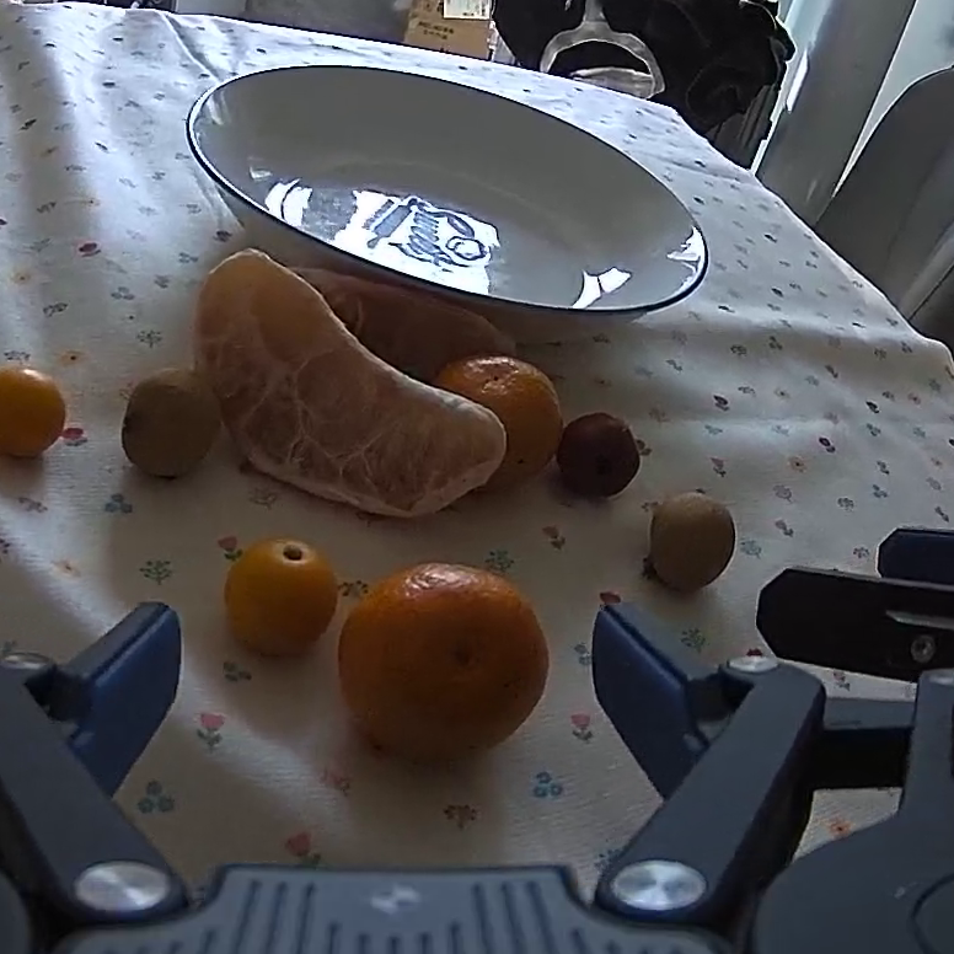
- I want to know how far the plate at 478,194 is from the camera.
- Close to 0.405m.
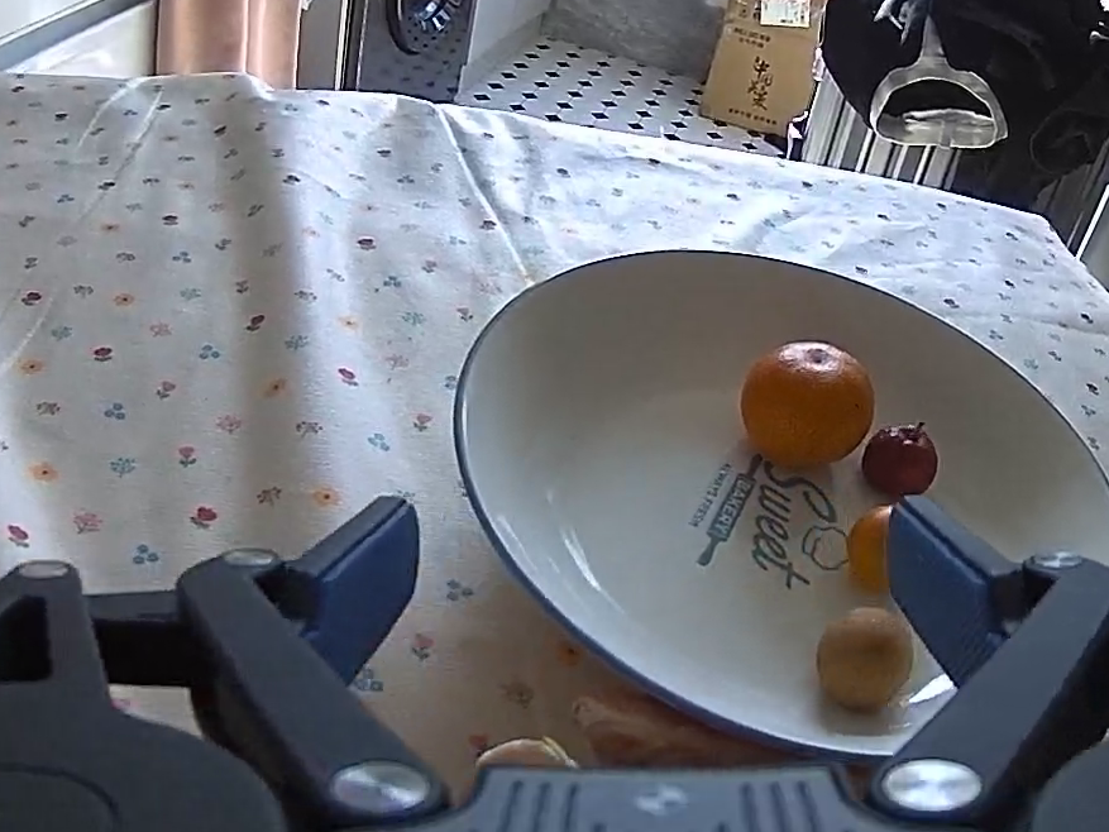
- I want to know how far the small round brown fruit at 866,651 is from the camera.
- Close to 0.221m.
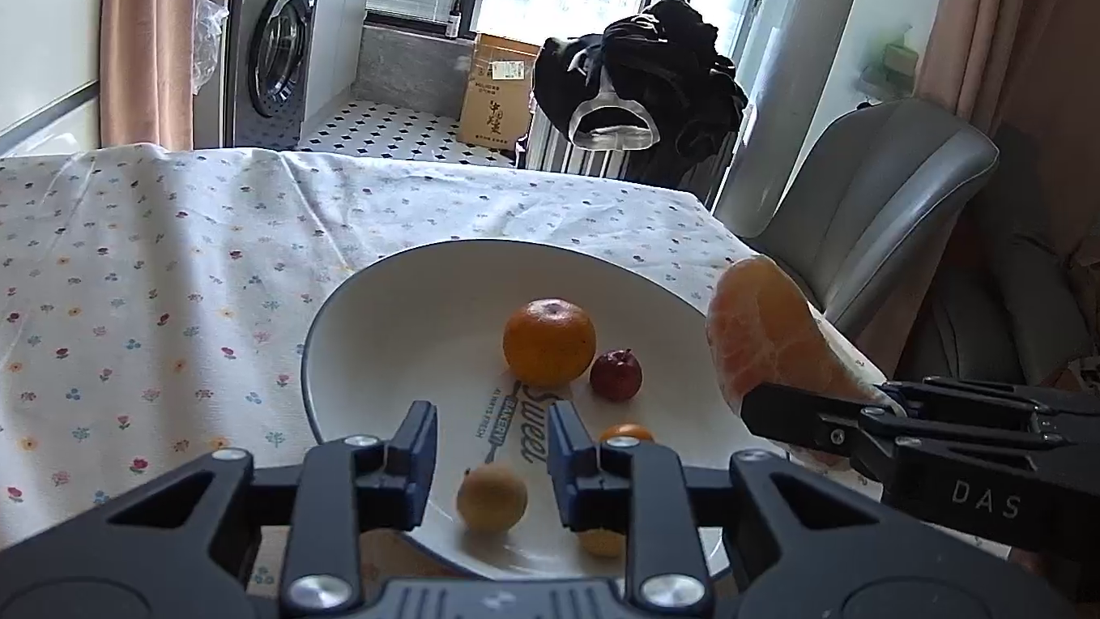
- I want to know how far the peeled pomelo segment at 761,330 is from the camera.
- Close to 0.199m.
